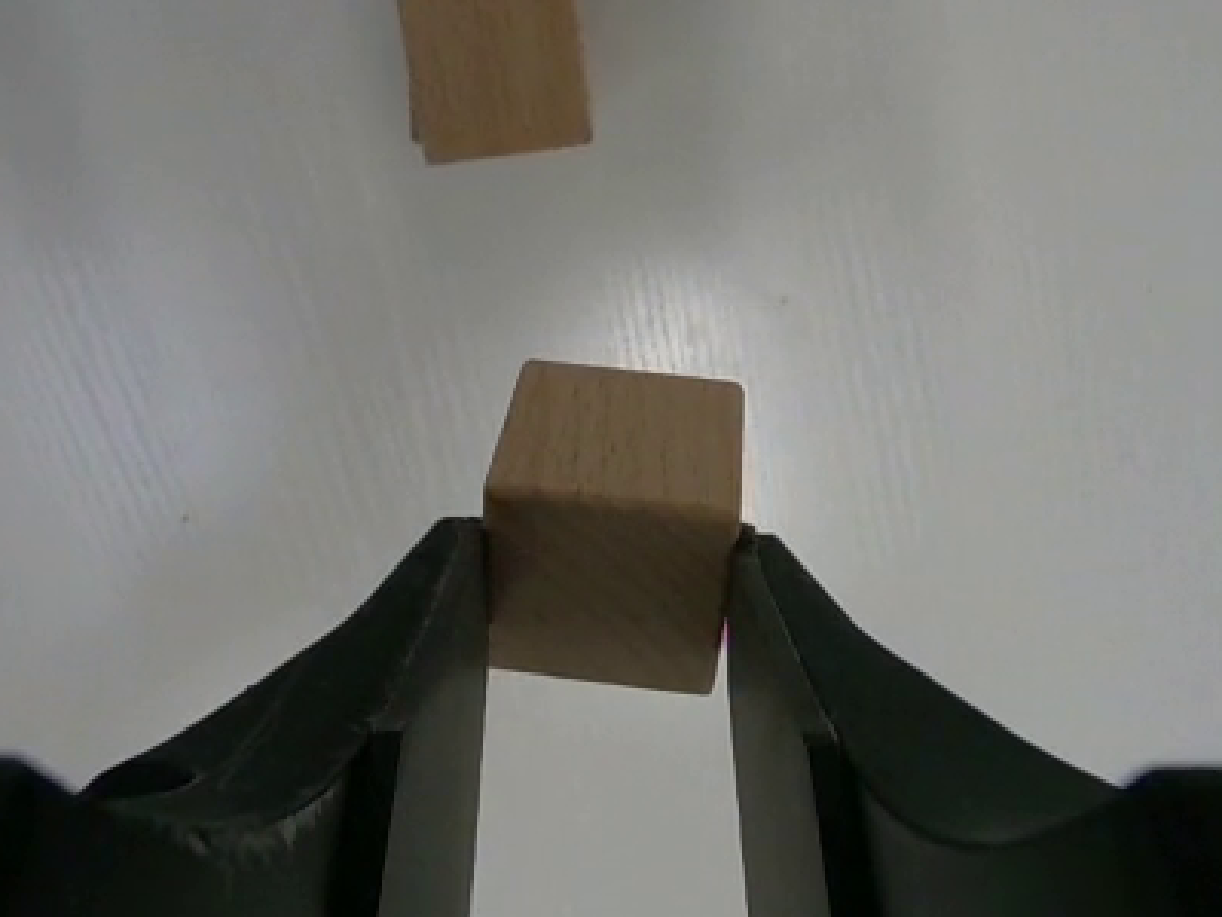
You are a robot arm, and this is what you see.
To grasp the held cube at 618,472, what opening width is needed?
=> approx. 29 millimeters
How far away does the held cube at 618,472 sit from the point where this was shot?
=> approx. 140 millimeters
